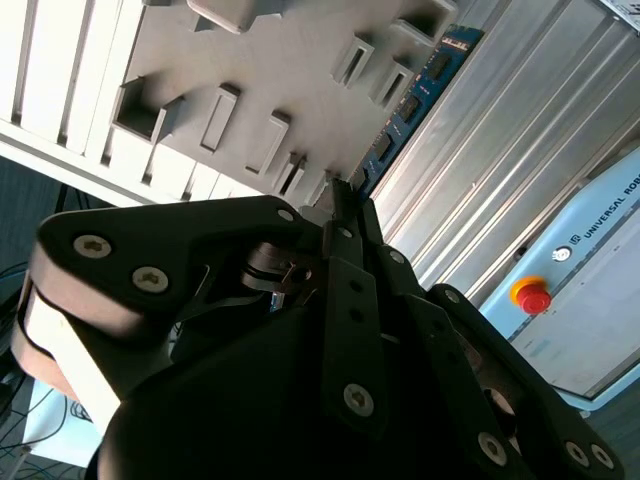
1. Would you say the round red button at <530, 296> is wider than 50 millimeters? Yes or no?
No
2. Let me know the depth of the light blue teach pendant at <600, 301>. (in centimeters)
Approximately 41.1 centimeters
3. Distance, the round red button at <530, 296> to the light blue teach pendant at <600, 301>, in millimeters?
Approximately 102 millimeters
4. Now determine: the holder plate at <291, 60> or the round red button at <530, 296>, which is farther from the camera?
The round red button
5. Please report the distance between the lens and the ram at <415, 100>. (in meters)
Approximately 0.142 meters
